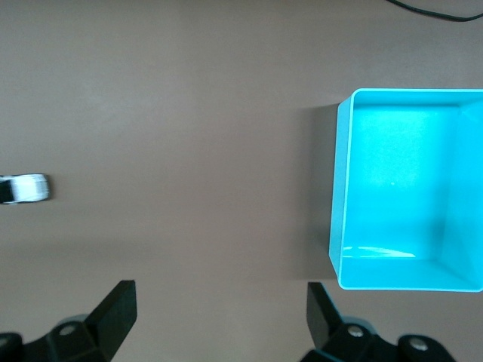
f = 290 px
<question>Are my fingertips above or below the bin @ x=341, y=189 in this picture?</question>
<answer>Below.</answer>
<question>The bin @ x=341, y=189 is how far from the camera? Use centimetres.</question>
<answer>48.9 cm.</answer>
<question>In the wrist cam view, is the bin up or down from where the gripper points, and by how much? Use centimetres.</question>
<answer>Up: 0.9 cm.</answer>
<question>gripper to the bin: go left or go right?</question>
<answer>Right.</answer>
